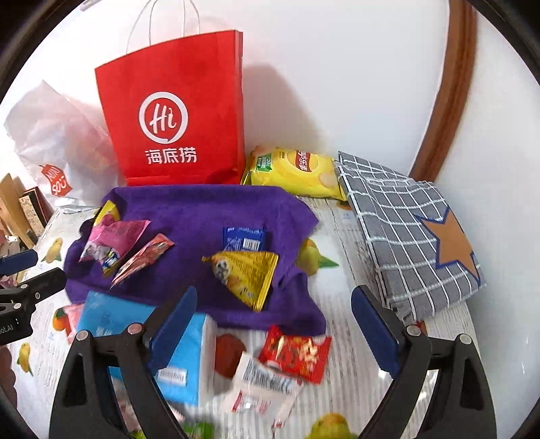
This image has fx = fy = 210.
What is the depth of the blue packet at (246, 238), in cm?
28.7
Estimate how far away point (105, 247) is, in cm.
20.8
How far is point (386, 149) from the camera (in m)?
0.428
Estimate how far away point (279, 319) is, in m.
0.191
